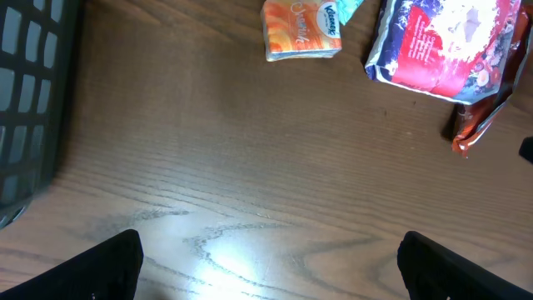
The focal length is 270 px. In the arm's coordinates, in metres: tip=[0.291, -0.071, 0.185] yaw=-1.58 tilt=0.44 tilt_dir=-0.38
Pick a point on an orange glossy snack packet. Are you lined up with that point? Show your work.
Orange glossy snack packet: pixel (301, 22)
Spot straight below the gripper: (235, 172)
Gap right in the picture ~ 0.058 m
Gap up in the picture ~ 0.149 m
Picture right, in the arm's axes = (cos(yaw), sin(yaw)) = (cos(-1.58), sin(-1.58)) = (-0.009, -1.000)
Picture up, in the arm's axes = (-sin(yaw), cos(yaw)) = (1.000, -0.009)
Move = gap right * picture right + gap up * picture up = 0.058 * (-0.009, -1.000) + 0.149 * (1.000, -0.009) = (0.148, -0.059) m
New position = tip + move = (0.291, -0.071) + (0.148, -0.059) = (0.439, -0.130) m
Length of the move = sqrt(0.148**2 + (-0.059)**2) = 0.159 m
Lined up (within 0.02 m)? 0.159 >= 0.02, so no
